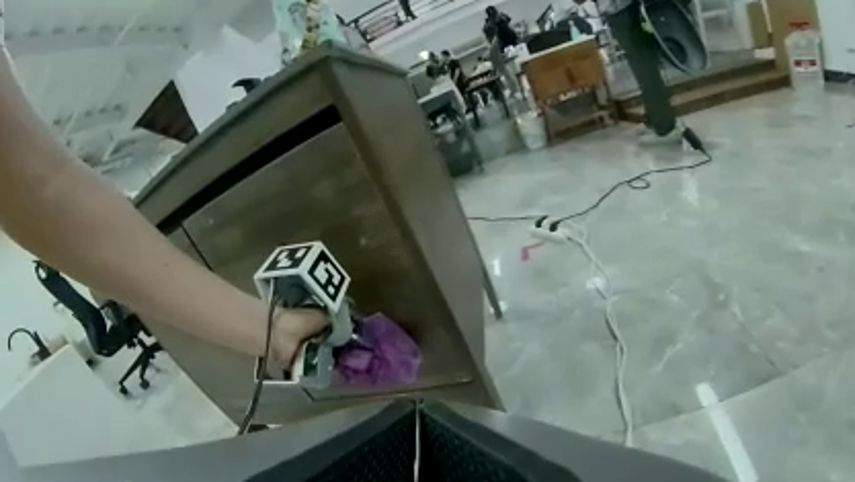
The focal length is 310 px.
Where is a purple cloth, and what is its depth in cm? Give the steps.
Pixel: (384, 353)
Opposite edges: (375, 314), (380, 384)
Apparent size = √((380 - 375)² + (384 - 314)²) = 70 px
Physical size ≈ 10.7 cm
Distance = focal length · physical size / apparent size = 310 · 10.7 / 70 = 47.4 cm
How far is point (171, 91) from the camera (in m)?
3.28
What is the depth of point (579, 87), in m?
2.17
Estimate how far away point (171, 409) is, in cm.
128.4
